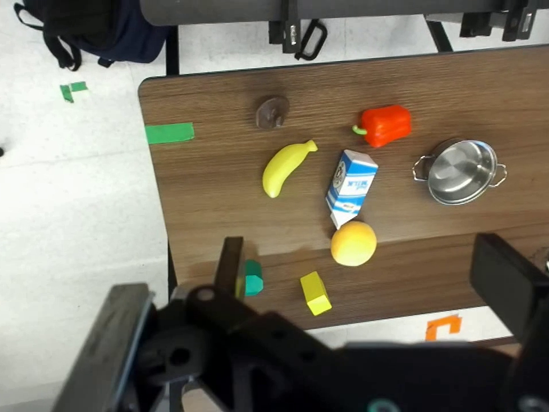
[request] What's the z-distance of point 510,50 from the camera? Round it.
[reply] 54 centimeters.
[request] The green block at 254,278 is how far from the camera? Round it.
[reply] 65 centimeters.
[request] From the camera, how far is the yellow block at 315,292? Round it.
[reply] 67 centimeters.
[request] Checking: how far is the banana at 287,166 from my camera right now? Round it.
[reply] 57 centimeters.
[request] What's the distance to point 206,81 from the camera position? Round it.
[reply] 54 centimeters.
[request] From where this photo was taken, how far away is the red pepper at 386,125? Round it.
[reply] 54 centimeters.
[request] Let me know the depth of the yellow-orange ball at 353,245. Round it.
[reply] 64 centimeters.
[request] Given the milk carton at 352,186 and point 110,28, return the one closer to the camera.
[reply] The milk carton at 352,186.
